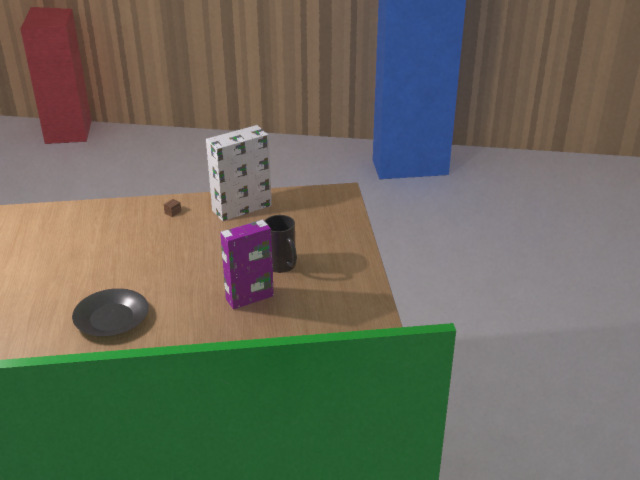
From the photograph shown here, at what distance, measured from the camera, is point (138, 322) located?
70.07 inches

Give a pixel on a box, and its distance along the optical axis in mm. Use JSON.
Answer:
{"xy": [247, 264], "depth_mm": 1797}

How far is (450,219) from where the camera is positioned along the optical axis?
3.802 m

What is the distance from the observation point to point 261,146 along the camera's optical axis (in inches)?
82.11

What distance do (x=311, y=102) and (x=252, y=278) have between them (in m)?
2.676

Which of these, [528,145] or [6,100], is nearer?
[528,145]

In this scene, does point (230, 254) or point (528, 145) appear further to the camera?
point (528, 145)

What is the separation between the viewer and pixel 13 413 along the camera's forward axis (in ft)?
4.490

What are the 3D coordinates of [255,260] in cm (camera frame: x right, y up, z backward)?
(-13.9, -4.4, -180.2)

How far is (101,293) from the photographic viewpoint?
73.40 inches

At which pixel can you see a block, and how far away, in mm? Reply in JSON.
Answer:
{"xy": [172, 207], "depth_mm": 2140}

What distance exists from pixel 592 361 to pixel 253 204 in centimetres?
153.8

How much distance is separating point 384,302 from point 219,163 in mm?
539

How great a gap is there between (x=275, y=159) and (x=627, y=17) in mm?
1813

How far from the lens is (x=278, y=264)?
1.942 m

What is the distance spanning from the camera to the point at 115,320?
1808 mm

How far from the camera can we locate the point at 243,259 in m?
1.784

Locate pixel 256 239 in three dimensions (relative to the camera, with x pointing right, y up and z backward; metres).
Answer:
(-0.135, 0.001, -1.774)

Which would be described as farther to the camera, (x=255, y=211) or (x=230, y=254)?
(x=255, y=211)
